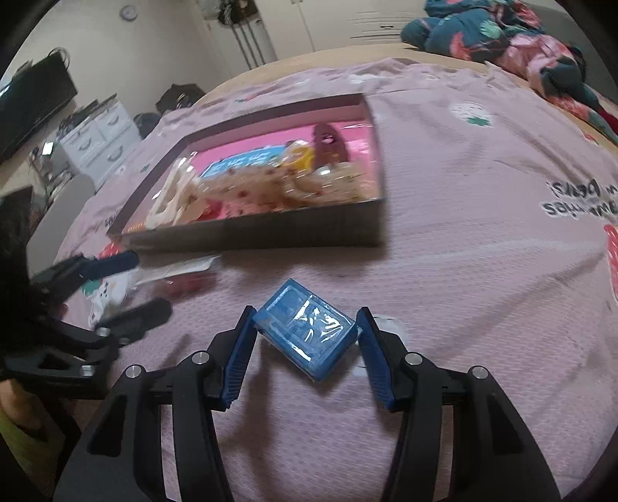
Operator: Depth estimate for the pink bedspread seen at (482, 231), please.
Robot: 13.1 cm.
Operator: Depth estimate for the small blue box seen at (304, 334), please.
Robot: 9.9 cm.
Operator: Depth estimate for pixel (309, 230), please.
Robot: 15.3 cm.
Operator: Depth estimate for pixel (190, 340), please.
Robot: 14.2 cm.
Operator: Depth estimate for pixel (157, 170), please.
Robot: 29.1 cm.
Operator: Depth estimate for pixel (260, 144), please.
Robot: 29.8 cm.
